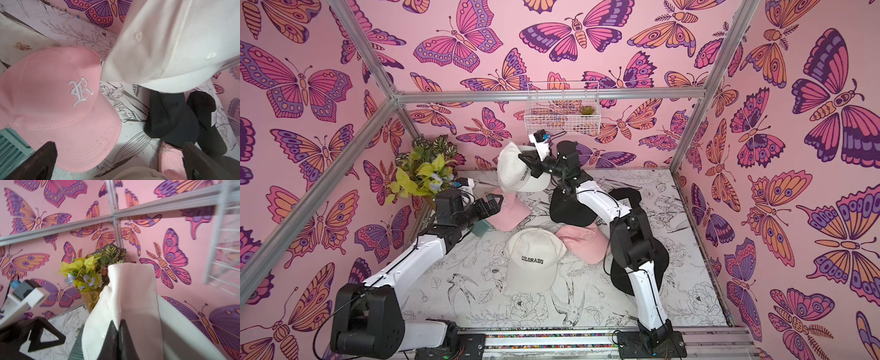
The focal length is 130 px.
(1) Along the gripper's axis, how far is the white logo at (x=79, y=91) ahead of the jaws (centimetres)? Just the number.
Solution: 11.7
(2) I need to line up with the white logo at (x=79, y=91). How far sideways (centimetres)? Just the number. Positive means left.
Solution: 6.6
